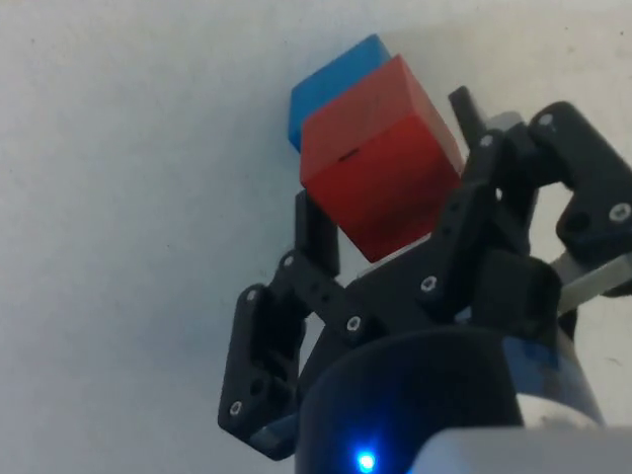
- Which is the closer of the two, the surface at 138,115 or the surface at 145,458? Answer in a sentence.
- Between the surface at 138,115 and the surface at 145,458, the one closer to the camera is the surface at 138,115.
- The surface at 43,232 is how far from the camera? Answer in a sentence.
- Along the camera's viewing axis, the surface at 43,232 is 0.368 m out.
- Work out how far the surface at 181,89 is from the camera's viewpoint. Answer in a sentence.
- The distance from the camera to the surface at 181,89 is 0.312 m.
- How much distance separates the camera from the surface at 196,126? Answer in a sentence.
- The surface at 196,126 lies at roughly 0.324 m from the camera.
